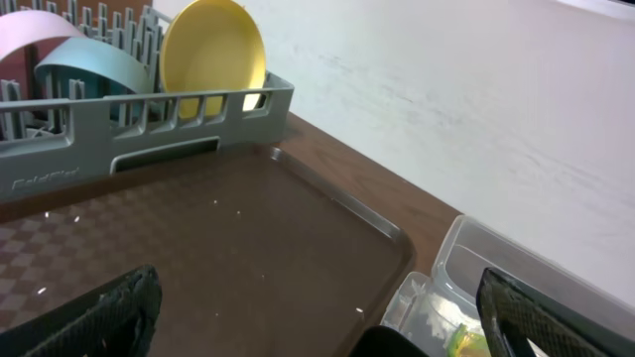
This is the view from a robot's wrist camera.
- Okay, the spot at x=293, y=61 versus the spot at x=442, y=24: which one's closer to the camera?
A) the spot at x=293, y=61 B) the spot at x=442, y=24
- B) the spot at x=442, y=24
- The spot at x=589, y=303 closer than the spot at x=82, y=117?
A) No B) Yes
- A) No
- More than 460 mm between the camera and the spot at x=381, y=301?
A) No B) Yes
- A) No
- Which sits further from the lens, the spot at x=456, y=311 or the spot at x=431, y=148?
A) the spot at x=456, y=311 B) the spot at x=431, y=148
- B) the spot at x=431, y=148
